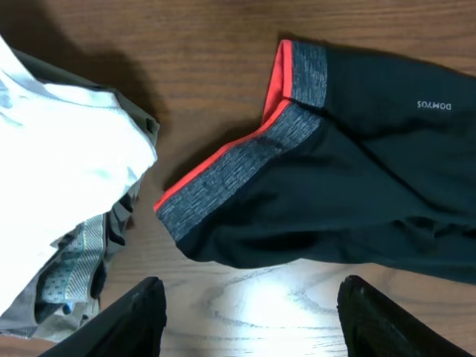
the white garment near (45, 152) separation from fingertips: 22.2 cm.
fingertip distance (the cloth near (397, 172)): 29.1 cm.
jaw tip to the small white logo distance: 34.7 cm.
